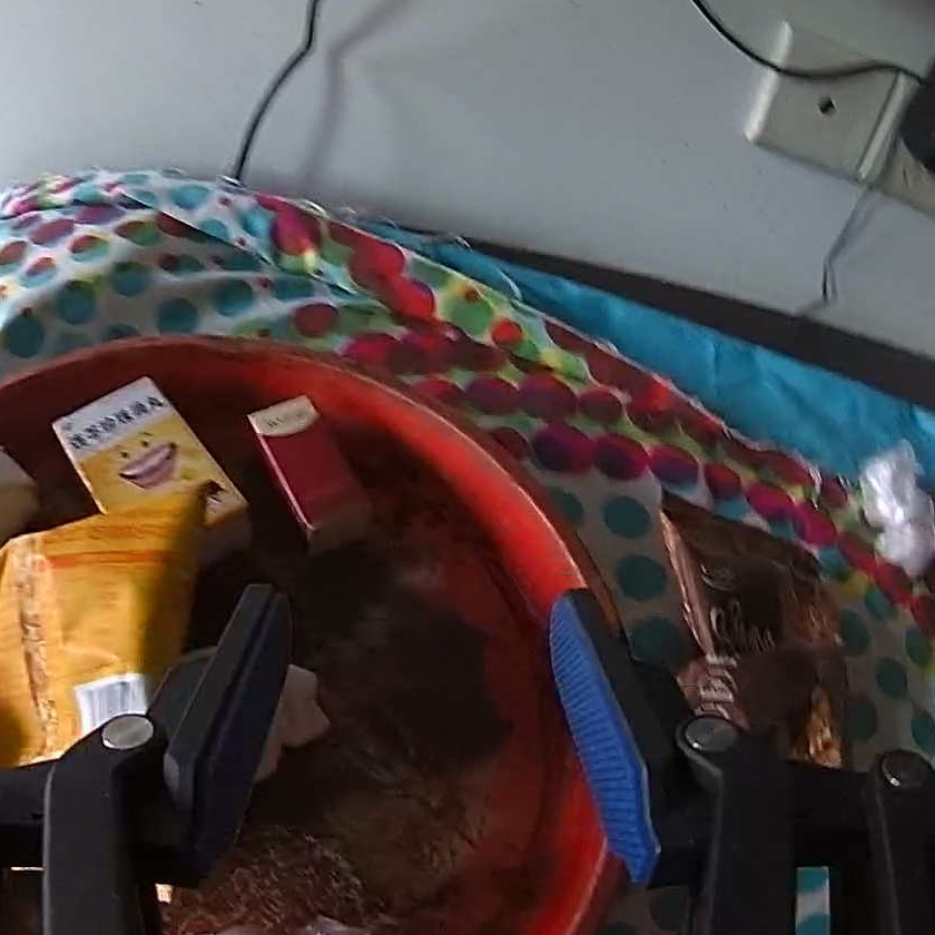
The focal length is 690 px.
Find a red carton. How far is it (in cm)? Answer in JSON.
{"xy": [307, 478], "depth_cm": 27.5}
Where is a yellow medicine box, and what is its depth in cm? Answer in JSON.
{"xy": [147, 445], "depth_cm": 27.2}
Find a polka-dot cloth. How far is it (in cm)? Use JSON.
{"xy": [228, 272], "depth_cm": 37.9}
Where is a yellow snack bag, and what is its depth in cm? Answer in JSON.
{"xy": [85, 629], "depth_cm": 18.2}
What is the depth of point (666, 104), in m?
0.38
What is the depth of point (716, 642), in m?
0.22
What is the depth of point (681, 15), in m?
0.33
